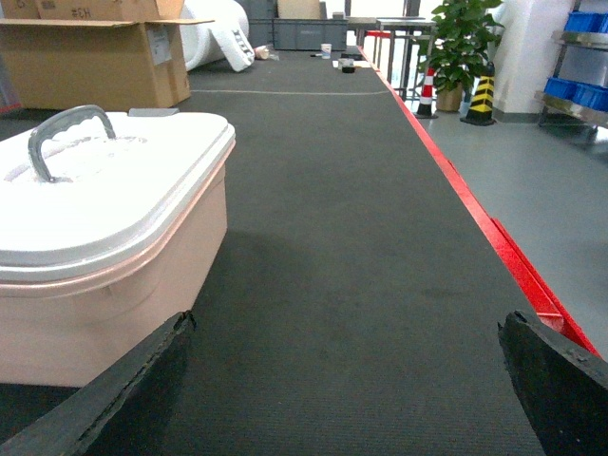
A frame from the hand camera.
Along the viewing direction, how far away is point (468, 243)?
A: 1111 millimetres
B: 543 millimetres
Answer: B
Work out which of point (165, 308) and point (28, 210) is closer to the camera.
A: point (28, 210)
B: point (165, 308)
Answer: A
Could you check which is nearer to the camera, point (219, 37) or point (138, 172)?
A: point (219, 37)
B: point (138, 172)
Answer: B
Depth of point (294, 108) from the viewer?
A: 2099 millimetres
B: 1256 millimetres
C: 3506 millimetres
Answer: B
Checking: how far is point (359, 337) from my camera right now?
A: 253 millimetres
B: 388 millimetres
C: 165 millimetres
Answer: B
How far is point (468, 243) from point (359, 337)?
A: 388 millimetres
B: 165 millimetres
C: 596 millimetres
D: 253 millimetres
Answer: D
